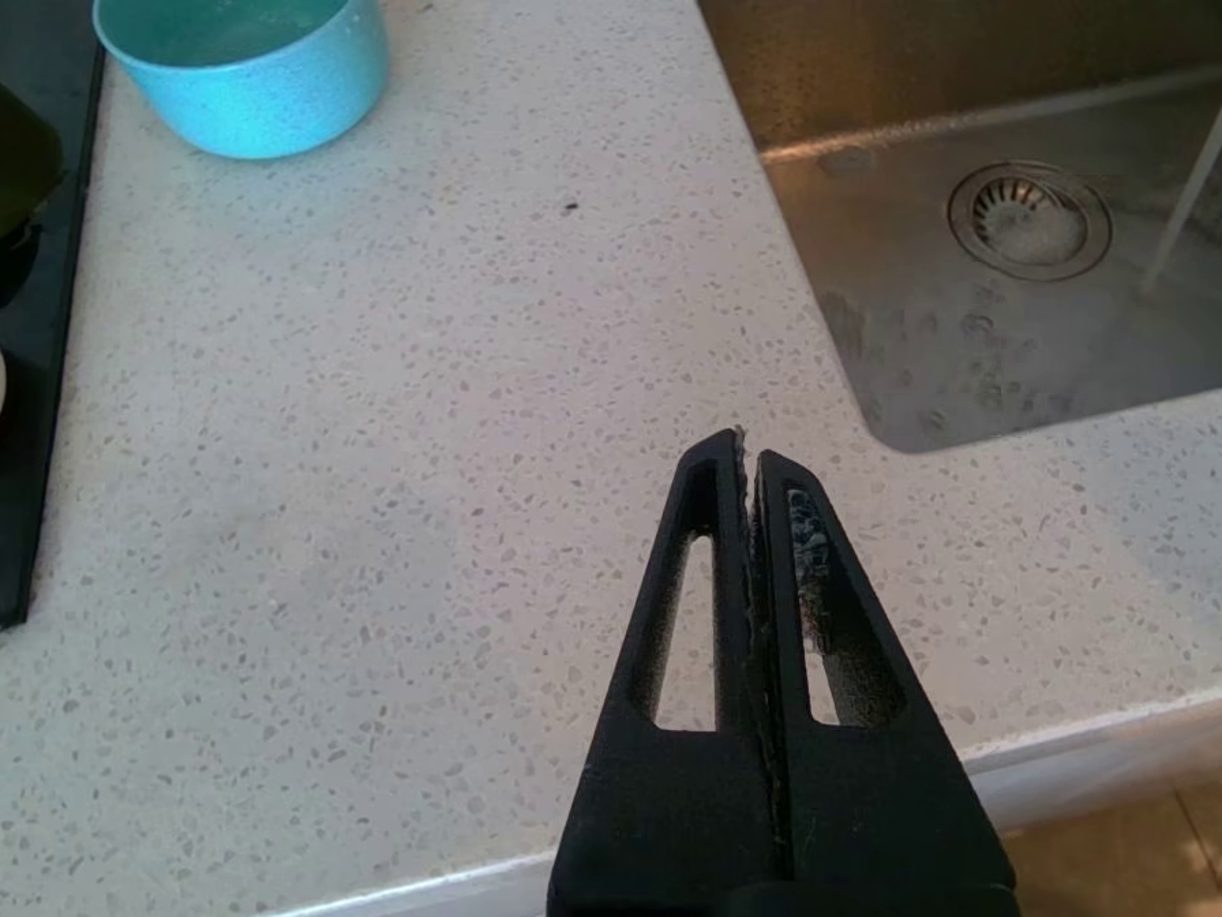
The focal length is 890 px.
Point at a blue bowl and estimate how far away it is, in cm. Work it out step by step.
Pixel: (254, 70)
Edge pixels: (134, 79), (385, 79)
Size in pixels = 385 - 134 = 251 px
Physical size ≈ 9.8 cm
Depth = focal length × physical size / size in pixels = 890 × 9.8 / 251 = 34.7 cm
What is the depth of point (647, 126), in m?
0.39
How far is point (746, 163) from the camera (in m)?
0.38
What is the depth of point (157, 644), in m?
0.29
